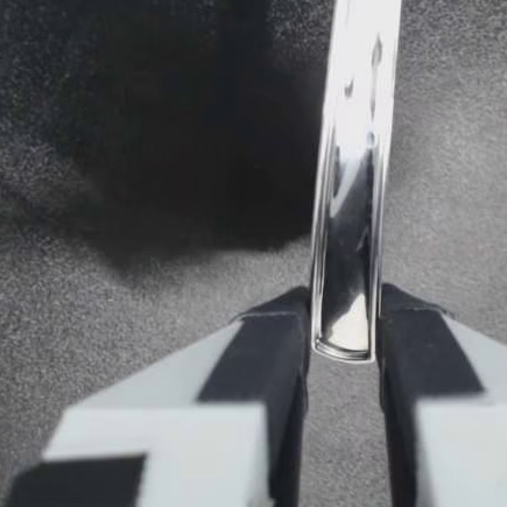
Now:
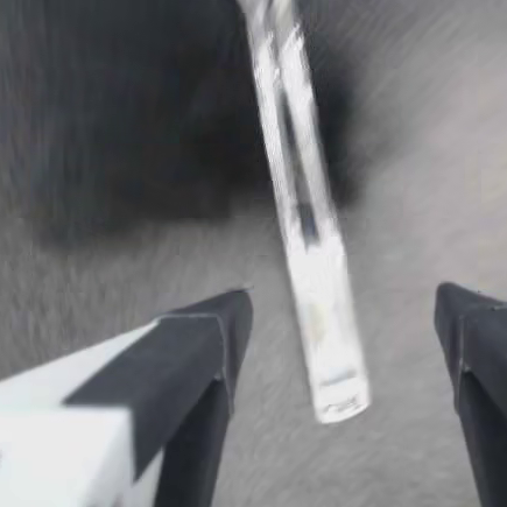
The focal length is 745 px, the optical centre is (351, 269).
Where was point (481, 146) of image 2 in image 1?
out of view
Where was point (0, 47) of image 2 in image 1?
out of view
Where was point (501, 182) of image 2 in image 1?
out of view
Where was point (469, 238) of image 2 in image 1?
out of view
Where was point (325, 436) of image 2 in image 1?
[337, 409]
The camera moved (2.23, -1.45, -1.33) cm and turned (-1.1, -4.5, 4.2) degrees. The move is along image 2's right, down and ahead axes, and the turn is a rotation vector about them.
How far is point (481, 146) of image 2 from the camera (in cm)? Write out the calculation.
Match in image 1: out of view, so can't triangulate
Depth ≈ 18.3 cm
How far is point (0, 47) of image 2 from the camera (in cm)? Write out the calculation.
Match in image 1: out of view, so can't triangulate
Depth ≈ 15.7 cm
